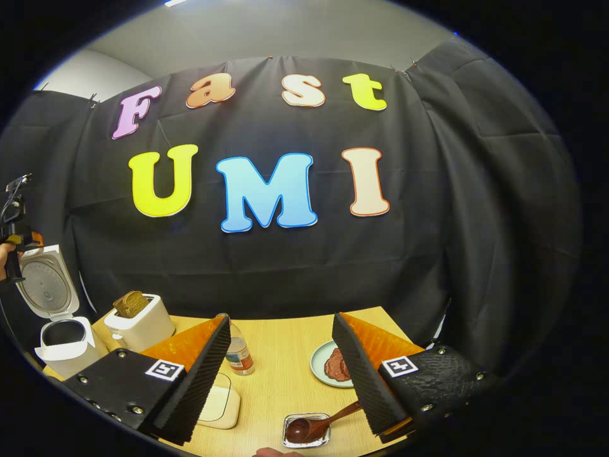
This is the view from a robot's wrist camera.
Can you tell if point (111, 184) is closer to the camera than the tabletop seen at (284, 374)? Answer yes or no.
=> No.
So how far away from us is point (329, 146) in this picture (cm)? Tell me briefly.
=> About 73.5 cm from the camera.
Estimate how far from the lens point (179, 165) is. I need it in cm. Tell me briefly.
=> That's 64.3 cm.
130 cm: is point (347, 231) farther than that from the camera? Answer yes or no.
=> No.
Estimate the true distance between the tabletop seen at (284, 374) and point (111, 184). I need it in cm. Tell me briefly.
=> I get 99.6 cm.
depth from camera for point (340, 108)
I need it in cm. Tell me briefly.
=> Its depth is about 73.9 cm.
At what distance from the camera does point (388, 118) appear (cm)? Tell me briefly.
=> 75.0 cm.
